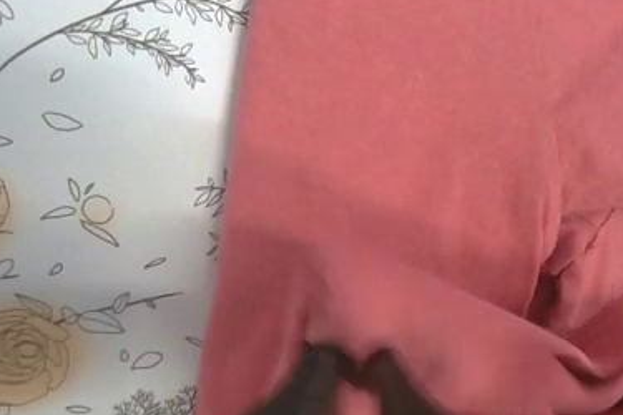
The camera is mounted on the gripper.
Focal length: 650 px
How distant is the cloth seen at (535, 100) from the gripper fingertips?
=> 10.8 centimetres
